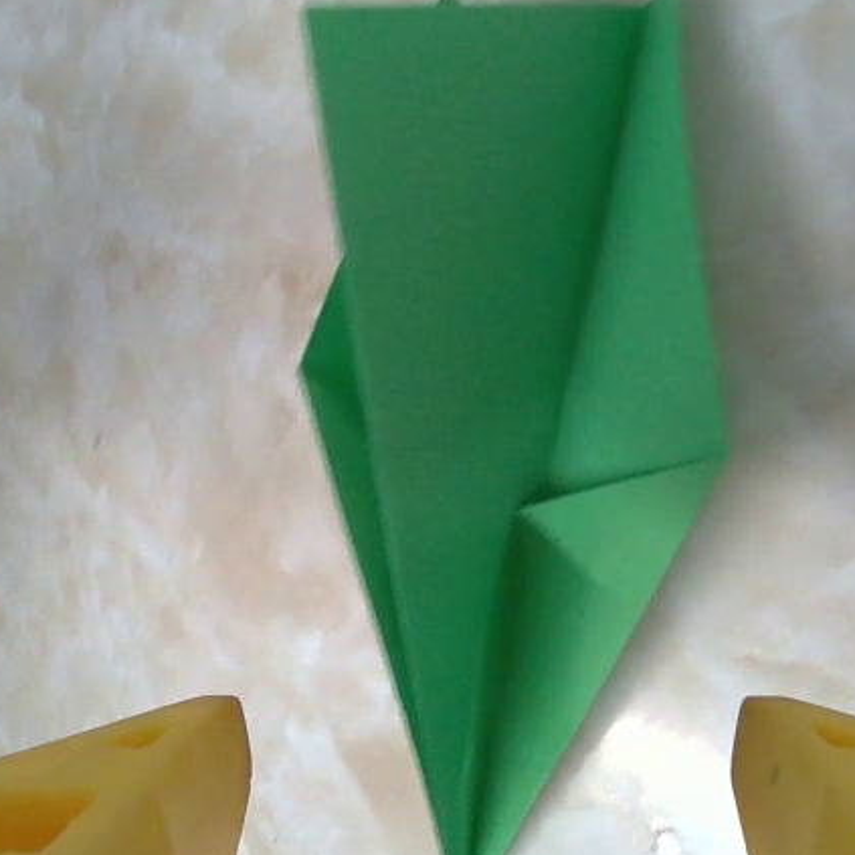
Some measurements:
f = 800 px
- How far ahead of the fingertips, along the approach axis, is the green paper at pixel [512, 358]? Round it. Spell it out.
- Three inches
